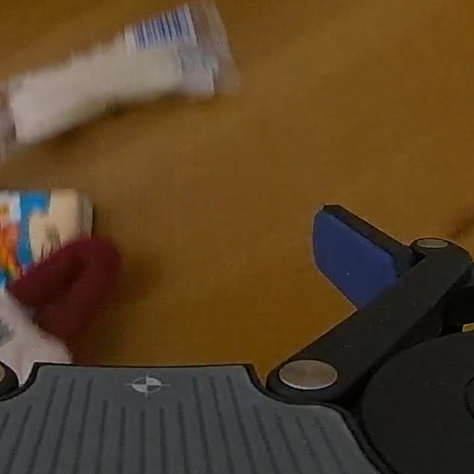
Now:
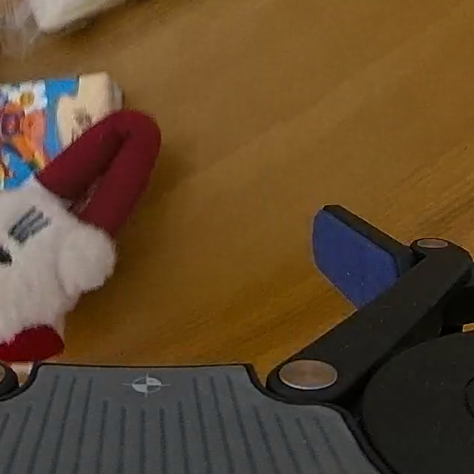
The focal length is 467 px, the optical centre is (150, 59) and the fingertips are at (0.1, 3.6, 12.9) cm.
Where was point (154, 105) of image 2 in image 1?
[124, 220]
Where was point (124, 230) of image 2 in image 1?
[80, 343]
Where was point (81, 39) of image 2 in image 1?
[58, 151]
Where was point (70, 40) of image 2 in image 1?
[48, 151]
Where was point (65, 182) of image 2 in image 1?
[36, 290]
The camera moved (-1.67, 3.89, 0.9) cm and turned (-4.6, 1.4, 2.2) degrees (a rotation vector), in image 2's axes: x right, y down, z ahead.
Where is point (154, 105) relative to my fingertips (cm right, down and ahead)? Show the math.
Match in image 1: (124, 220)
Lens distortion: too large to triangulate
Depth ≈ 21.0 cm
Right of the camera = (x - centre x) × depth / focal length = (154 - 150) × 21.0 / 467 = 0.2 cm
Down from the camera = (y - centre y) × depth / focal length = (105 - 59) × 21.0 / 467 = 2.1 cm
Offset = (right, down, depth) - fingertips = (0.2, 2.1, 21.0) - (0.1, 3.6, 12.9) = (0.1, -1.5, 8.1) cm
Between the fingers? no
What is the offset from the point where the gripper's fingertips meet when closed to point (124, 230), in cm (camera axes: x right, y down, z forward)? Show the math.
Match in image 1: (80, 343)
Lens distortion: too large to triangulate
Depth ≈ 19.8 cm
Right of the camera ≈ -1.2 cm
Down from the camera ≈ 7.6 cm
Offset = (right, down, depth) - fingertips = (-1.2, 7.6, 19.8) - (0.1, 3.6, 12.9) = (-1.3, 4.0, 6.9) cm
Between the fingers? no
